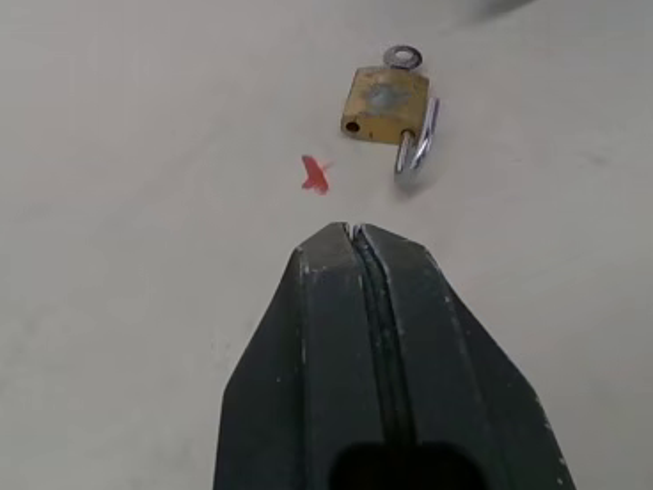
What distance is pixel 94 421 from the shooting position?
151 mm

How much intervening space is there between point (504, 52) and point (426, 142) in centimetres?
4.7

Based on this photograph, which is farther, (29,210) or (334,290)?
(29,210)

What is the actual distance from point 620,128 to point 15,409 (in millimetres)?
170

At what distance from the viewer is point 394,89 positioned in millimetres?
201

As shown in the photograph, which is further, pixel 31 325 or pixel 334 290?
pixel 31 325

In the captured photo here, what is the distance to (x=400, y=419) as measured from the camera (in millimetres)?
63

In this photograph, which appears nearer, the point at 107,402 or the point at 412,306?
the point at 412,306

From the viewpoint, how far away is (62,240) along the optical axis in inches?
7.23

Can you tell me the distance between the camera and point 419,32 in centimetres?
22.7

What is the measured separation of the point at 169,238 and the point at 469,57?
10.9 cm

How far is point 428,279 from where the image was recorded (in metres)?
0.077

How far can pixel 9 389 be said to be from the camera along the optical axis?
15.8 centimetres

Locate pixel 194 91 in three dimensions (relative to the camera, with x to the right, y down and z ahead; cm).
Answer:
(-4.2, -4.8, 21.7)

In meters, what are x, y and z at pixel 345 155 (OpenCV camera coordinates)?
(0.005, -0.025, 0.197)

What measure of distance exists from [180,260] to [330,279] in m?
0.109

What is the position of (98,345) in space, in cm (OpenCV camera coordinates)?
(-5.4, 2.4, 16.3)

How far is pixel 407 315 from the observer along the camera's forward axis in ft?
0.235

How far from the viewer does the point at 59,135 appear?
209mm

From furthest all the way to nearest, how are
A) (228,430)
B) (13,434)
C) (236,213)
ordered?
1. (236,213)
2. (13,434)
3. (228,430)

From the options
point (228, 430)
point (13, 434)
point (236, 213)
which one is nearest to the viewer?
point (228, 430)

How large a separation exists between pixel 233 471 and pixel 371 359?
0.054 ft

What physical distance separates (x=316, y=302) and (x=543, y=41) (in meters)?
0.176
